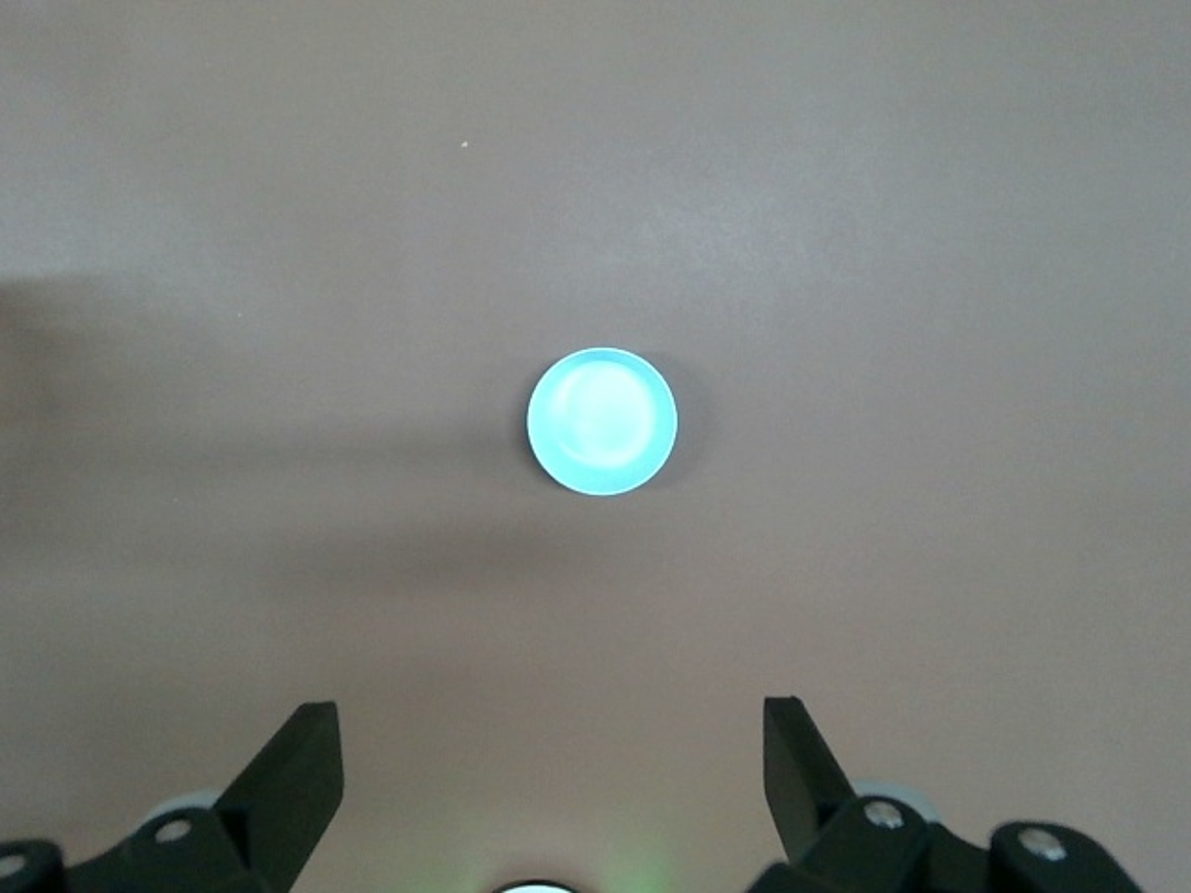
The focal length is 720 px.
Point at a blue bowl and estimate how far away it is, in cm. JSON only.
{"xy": [600, 421], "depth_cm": 59.9}
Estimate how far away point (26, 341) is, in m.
0.600
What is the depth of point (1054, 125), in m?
0.570
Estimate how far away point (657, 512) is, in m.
0.628
